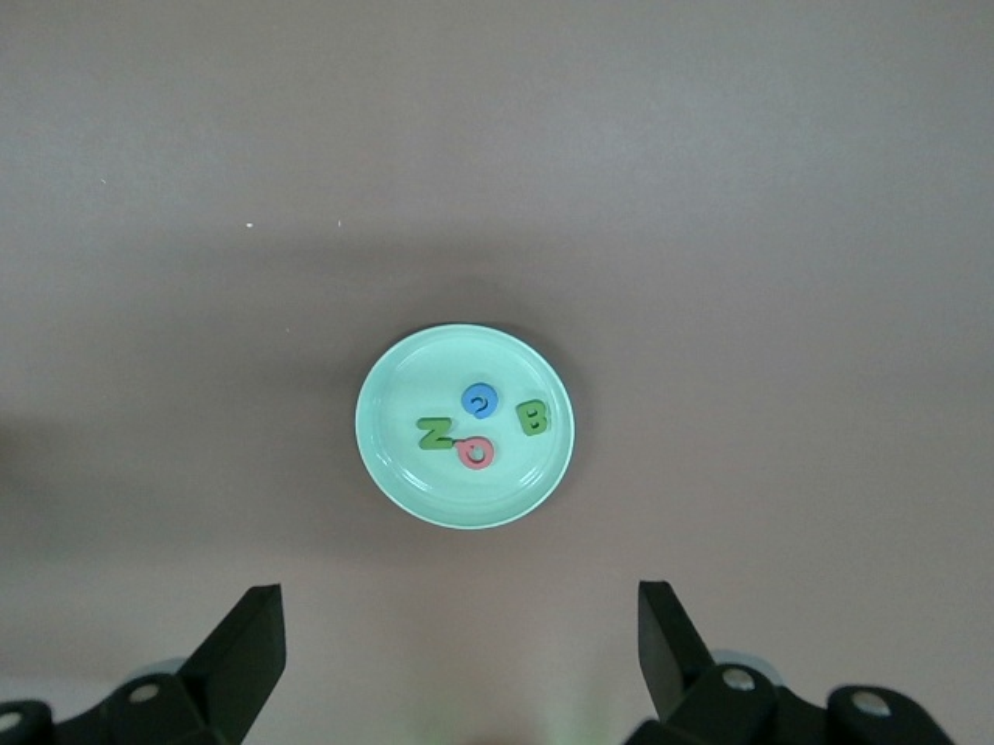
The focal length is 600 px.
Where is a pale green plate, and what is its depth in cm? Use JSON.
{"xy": [420, 410], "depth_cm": 56.1}
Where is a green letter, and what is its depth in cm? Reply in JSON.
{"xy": [533, 412], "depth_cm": 55.2}
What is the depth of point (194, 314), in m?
0.555
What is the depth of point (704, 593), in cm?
60.1
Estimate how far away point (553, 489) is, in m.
0.552
